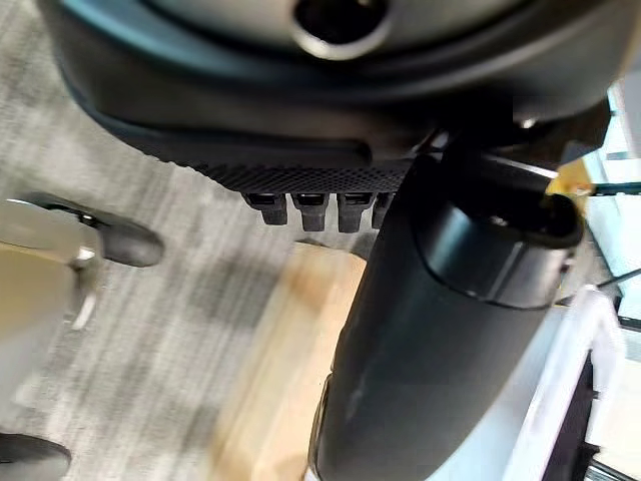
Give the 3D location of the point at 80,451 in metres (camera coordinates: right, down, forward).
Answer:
(-0.416, 0.319, 0.493)

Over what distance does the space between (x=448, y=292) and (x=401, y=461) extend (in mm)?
56

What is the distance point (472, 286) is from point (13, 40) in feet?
2.056

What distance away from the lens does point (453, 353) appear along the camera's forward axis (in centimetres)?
6.8

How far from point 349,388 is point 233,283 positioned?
0.542 meters

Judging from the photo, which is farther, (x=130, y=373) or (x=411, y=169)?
(x=130, y=373)

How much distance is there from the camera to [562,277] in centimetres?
6.1

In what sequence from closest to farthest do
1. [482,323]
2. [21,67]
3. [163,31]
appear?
[163,31] < [482,323] < [21,67]

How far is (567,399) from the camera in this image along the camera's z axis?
0.300m

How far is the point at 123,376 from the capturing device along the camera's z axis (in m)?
0.512

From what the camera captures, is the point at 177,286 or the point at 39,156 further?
the point at 177,286

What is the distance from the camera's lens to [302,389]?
50.0cm

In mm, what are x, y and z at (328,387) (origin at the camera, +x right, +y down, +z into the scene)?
(-2, 42, 98)

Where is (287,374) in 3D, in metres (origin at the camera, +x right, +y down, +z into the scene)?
(-0.079, 0.199, 0.509)

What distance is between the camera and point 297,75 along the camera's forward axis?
1.88 inches

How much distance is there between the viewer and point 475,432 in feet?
1.182

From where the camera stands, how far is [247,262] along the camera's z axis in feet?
1.952

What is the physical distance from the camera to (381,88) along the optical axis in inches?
1.91

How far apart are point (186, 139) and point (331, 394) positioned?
77 millimetres

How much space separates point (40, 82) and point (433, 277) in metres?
0.596

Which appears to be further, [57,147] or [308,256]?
[308,256]

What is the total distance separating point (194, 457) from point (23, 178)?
0.549 metres

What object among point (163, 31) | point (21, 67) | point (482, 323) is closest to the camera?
point (163, 31)
